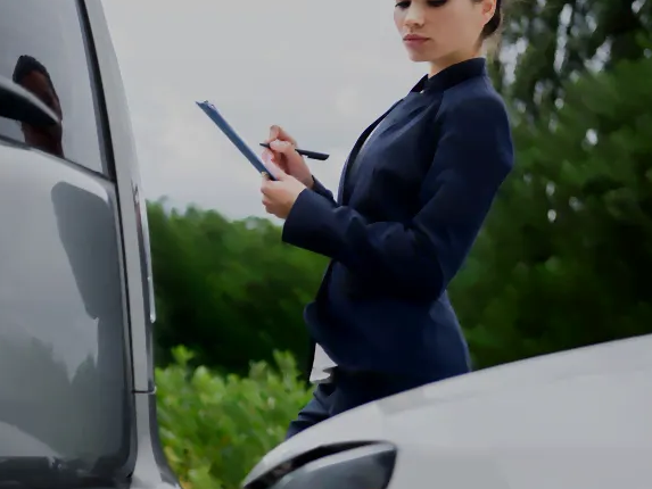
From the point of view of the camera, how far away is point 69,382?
158 cm

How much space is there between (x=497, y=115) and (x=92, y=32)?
3.07ft

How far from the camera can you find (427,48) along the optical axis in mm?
2687

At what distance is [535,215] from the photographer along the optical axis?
22.0 ft

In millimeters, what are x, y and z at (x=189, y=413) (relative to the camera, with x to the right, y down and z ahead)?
(-648, 802, 5980)

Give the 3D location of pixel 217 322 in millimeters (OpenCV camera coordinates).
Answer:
(-745, 537, 8680)

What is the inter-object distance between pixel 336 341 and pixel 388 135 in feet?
1.45

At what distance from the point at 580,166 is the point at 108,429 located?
17.3ft

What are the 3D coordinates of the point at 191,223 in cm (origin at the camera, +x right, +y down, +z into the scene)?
(-93, -14, 868)

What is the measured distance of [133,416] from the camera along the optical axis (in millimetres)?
1705

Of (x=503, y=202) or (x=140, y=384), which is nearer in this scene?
(x=140, y=384)

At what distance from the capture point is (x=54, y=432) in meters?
1.54

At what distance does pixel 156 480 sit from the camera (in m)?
1.73

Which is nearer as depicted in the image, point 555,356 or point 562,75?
point 555,356

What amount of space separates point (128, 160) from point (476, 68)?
985 mm

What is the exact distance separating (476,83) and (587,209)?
13.4ft

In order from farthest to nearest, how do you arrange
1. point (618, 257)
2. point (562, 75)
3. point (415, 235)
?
point (562, 75) → point (618, 257) → point (415, 235)

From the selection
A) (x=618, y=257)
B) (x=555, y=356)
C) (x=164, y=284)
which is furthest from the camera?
(x=164, y=284)

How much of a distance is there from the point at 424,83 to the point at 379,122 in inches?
5.0

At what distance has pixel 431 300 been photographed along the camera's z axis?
2565 mm

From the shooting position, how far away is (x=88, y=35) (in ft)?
6.29

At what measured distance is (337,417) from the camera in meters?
1.83
